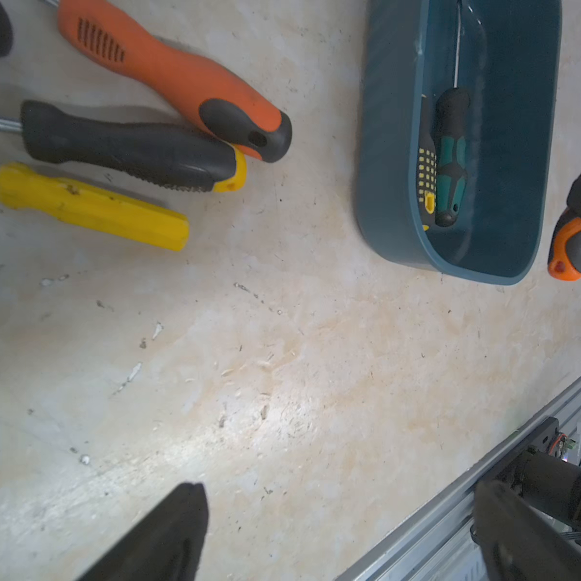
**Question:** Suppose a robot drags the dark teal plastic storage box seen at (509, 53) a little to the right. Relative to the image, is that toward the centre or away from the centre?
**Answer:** away from the centre

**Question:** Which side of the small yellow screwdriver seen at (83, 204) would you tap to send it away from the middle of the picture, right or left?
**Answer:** right

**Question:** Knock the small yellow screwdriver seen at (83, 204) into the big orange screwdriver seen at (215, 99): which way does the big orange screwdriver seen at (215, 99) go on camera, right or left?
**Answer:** right

